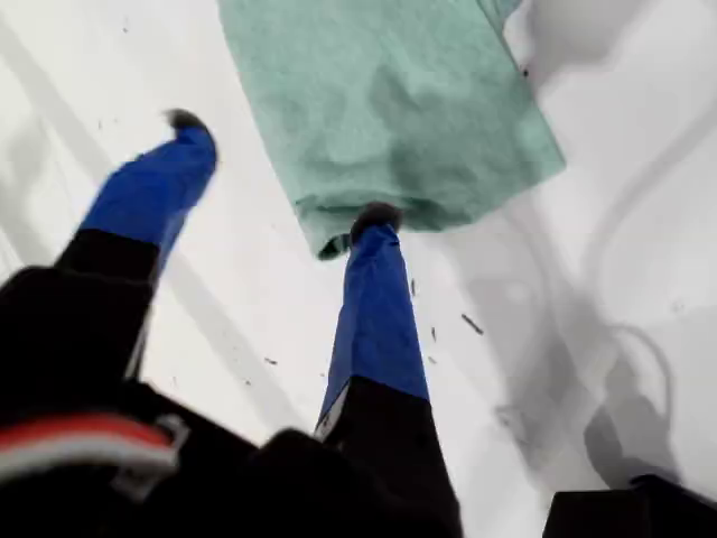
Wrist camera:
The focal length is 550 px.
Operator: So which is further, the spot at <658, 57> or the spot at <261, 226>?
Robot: The spot at <261, 226> lies farther out.
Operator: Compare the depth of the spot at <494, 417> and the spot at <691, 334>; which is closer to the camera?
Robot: The closer one is the spot at <691, 334>.
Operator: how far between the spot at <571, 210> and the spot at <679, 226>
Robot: My estimate is 51 millimeters.
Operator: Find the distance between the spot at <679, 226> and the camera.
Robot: It's roughly 274 millimeters from the lens.
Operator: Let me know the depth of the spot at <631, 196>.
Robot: Its depth is about 284 millimeters.
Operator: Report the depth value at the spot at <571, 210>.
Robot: Estimated at 299 millimeters.
